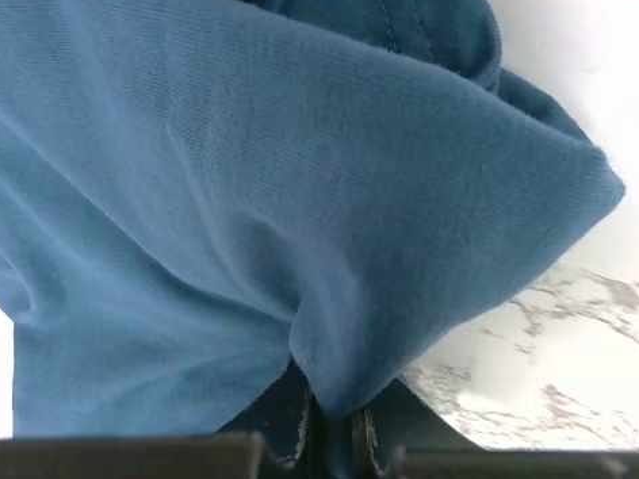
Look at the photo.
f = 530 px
viewer distance to point (577,418) (inches) = 5.0
viewer distance to point (224,12) (inches) = 3.8
viewer distance to point (607,77) (inches) = 3.6
viewer distance to point (599,3) (inches) = 3.5
viewer distance to point (474,435) (inches) = 5.9
viewer distance to point (470,192) (inches) = 3.5
